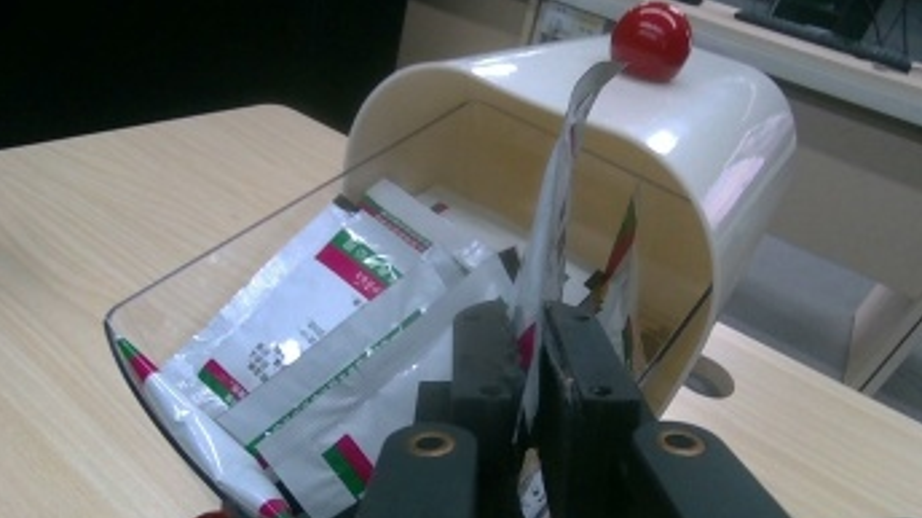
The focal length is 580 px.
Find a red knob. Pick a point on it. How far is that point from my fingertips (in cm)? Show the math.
Where the fingertips would meet: at (511, 342), depth ≈ 11.2 cm
Red knob: at (649, 41), depth ≈ 18.4 cm
Ahead = object depth - fingertip depth = 18.4 - 11.2 = 7.2 cm
Right of the fingertips ≈ 5.0 cm
Down from the fingertips ≈ -9.1 cm
Straight-line distance = √(ahead² + right² + down²) = √(7.2² + 5.0² + (-9.1)²) = 12.6 cm
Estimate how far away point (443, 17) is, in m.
1.542
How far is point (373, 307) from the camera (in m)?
0.150
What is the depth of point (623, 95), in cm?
17.1
